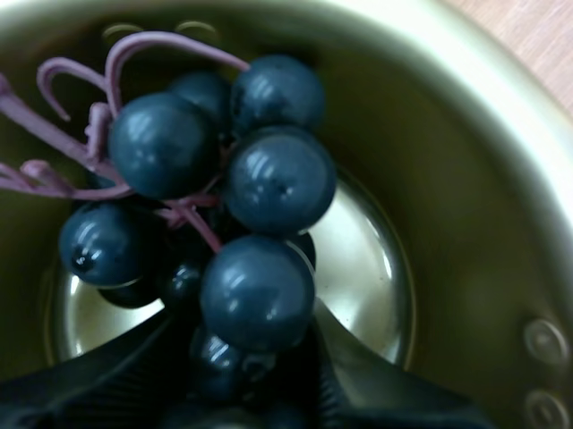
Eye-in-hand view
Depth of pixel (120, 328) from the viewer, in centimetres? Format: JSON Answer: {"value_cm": 14.5}
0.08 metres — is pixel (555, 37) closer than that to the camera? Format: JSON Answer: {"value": false}
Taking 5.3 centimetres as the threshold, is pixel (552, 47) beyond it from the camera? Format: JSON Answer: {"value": true}
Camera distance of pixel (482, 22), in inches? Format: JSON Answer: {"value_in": 5.1}
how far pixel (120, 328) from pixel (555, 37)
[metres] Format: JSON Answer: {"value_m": 0.206}
